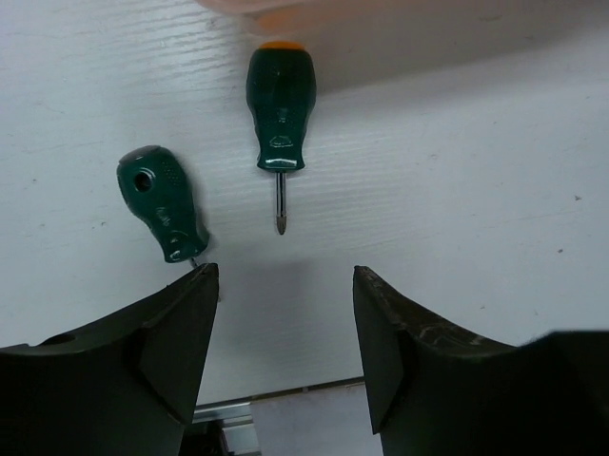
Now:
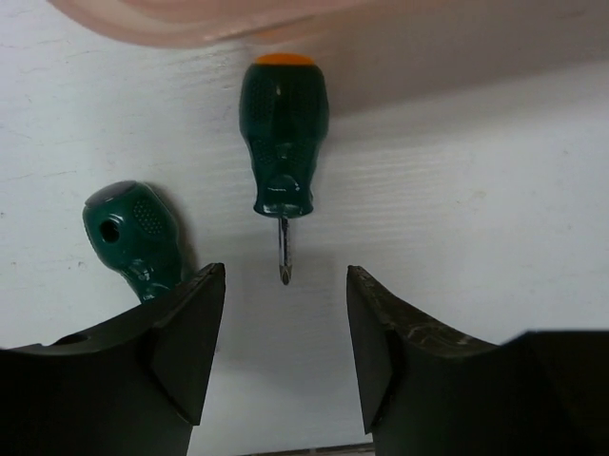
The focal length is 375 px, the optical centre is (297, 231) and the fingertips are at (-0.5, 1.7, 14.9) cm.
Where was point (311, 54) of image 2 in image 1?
[302, 42]
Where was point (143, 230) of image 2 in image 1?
[168, 182]
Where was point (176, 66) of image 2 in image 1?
[191, 53]
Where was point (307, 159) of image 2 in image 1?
[300, 124]
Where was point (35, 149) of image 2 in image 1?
[68, 123]
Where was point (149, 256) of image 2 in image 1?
[171, 205]
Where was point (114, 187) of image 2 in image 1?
[142, 149]
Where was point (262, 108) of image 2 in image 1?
[266, 81]
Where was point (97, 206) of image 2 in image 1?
[129, 163]
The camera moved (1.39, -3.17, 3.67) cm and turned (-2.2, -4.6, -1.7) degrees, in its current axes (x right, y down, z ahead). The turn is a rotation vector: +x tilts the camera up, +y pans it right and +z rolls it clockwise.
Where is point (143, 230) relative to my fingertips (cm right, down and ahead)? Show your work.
In image 1: (168, 182)
Lens distortion: small
Without the rotation = (168, 182) rotated by (2.2, 4.6, 1.7) degrees = (202, 165)
Disparity in y = 165 - 230 = -65 px
Pixels from centre = 165 - 231 = -66 px
Depth = (focal length · move down - pixels from centre · move ahead) / disparity = (375 · (-3.17) - (-66) · 3.67) / (-65) = (-1188.75 - (-242.22)) / (-65) = -946.53 / (-65) = 14.6 cm
Right of the camera = (x - centre x) · depth / focal length = (143 - 297) · 14.6 / 375 = -6.0 cm
Down from the camera = (y - centre y) · depth / focal length = (230 - 231) · 14.6 / 375 = 0.0 cm
From the fingertips = (right, down, depth) - fingertips = (-6.0, 0.0, 14.6) - (-0.5, 1.7, 14.9) = (-5.5, -1.7, -0.3) cm
If I closed now, would that point be between the fingertips? no
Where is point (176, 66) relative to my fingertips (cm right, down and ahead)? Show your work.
In image 1: (191, 53)
Lens distortion: small
Without the rotation = (191, 53) rotated by (2.2, 4.6, 1.7) degrees = (227, 36)
Disparity in x = 227 - 176 = 51 px
Pixels from centre = 227 - 297 = -70 px
Depth = (focal length · move right - pixels from centre · move ahead) / disparity = (375 · 1.39 - (-70) · 3.67) / 51 = (521.25 - (-256.9)) / 51 = 778.15 / 51 = 15.3 cm
Right of the camera = (x - centre x) · depth / focal length = (176 - 297) · 15.3 / 375 = -4.9 cm
Down from the camera = (y - centre y) · depth / focal length = (66 - 231) · 15.3 / 375 = -6.7 cm
From the fingertips = (right, down, depth) - fingertips = (-4.9, -6.7, 15.3) - (-0.5, 1.7, 14.9) = (-4.4, -8.4, 0.4) cm
If I closed now, would that point be between the fingertips? no
